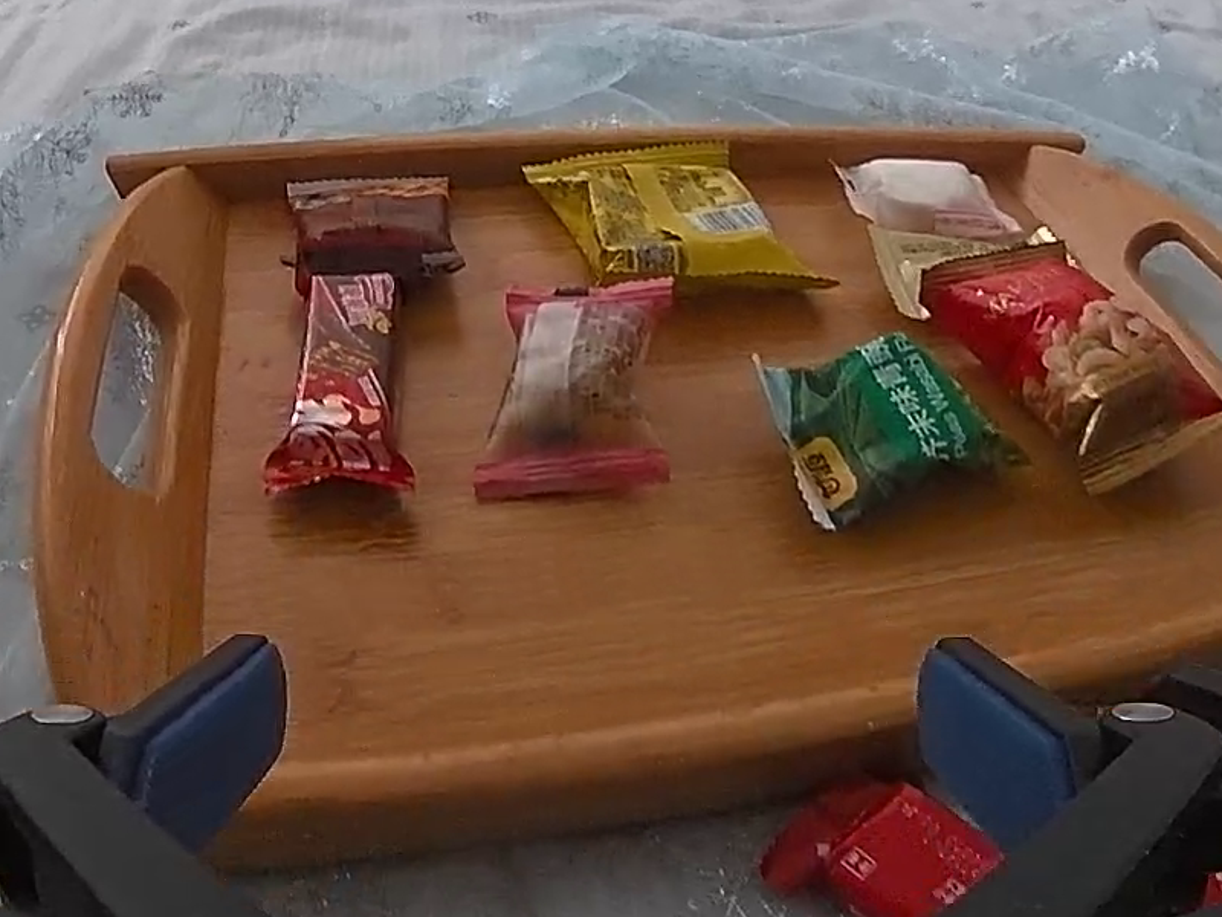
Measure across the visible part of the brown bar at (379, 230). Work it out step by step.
Actual size ≈ 4.8 cm
Endpoints: (294, 232), (451, 229)
Size in the image = √((451 - 294)² + (232 - 229)²) = 157 px
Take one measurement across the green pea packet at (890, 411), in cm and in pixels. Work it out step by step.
Actual size ≈ 4.8 cm
Endpoints: (788, 451), (960, 385)
Size in the image = √((960 - 788)² + (451 - 385)²) = 184 px
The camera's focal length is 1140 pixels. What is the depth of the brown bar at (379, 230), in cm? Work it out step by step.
Distance = focal length × actual size / size in the image = 1140 × 4.8 / 157 = 34.9 cm
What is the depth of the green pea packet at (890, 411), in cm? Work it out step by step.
Distance = focal length × actual size / size in the image = 1140 × 4.8 / 184 = 29.7 cm
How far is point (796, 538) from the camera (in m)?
0.27
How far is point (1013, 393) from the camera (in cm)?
31.3
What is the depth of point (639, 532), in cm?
27.2
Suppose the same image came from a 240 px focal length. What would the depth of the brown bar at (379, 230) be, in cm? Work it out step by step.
Distance = focal length × actual size / size in the image = 240 × 4.8 / 157 = 7.3 cm
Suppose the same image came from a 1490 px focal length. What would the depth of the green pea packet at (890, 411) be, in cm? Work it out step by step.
Distance = focal length × actual size / size in the image = 1490 × 4.8 / 184 = 38.9 cm
